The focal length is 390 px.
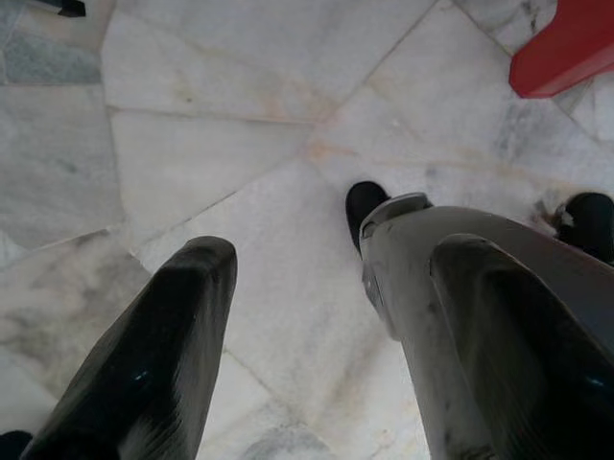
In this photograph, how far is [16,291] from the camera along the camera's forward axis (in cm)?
67.2

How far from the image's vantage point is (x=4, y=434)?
0.69 metres

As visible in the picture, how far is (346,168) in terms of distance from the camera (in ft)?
1.99

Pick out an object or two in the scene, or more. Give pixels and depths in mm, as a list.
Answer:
- marble floor [202, 144]: 619 mm

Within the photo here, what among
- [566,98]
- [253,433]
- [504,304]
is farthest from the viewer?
[253,433]

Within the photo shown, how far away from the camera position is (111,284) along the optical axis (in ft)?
2.15

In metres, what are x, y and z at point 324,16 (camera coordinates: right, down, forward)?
(0.020, -0.326, 0.586)

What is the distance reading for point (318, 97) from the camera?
1.964ft

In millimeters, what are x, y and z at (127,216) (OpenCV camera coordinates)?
(-307, -24, 640)

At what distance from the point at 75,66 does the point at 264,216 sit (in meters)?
0.39

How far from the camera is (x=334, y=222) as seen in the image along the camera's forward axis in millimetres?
617

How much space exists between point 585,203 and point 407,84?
0.32 m

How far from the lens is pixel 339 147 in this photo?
60.4cm

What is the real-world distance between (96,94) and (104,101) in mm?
17

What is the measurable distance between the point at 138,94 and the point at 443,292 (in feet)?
2.14

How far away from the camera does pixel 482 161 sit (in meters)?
0.59

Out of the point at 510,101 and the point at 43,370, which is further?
the point at 43,370

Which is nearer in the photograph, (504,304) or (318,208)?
(504,304)
